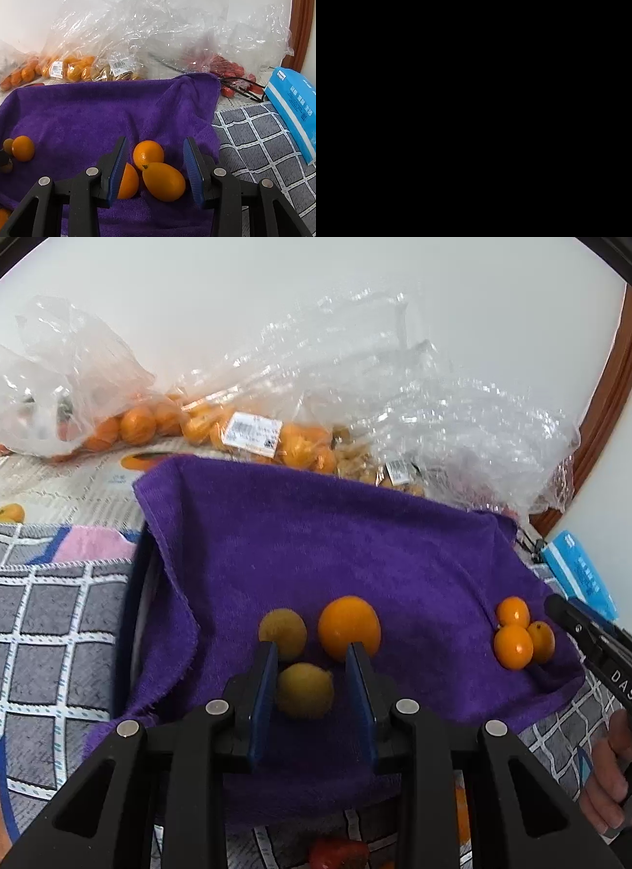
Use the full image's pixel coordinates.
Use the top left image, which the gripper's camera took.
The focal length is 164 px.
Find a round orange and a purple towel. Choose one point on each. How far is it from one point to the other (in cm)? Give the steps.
Round orange: at (148, 154), depth ≈ 14.9 cm
Purple towel: at (88, 114), depth ≈ 23.3 cm
Difference across the image ≈ 9.9 cm
Depth difference = 23.3 - 14.9 = 8.4 cm
Straight-line distance = √(difference across the image² + depth difference²) = √(9.9² + 8.4²) = 13.0 cm
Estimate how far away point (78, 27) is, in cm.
30.7
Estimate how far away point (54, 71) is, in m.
0.327
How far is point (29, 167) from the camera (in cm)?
15.0
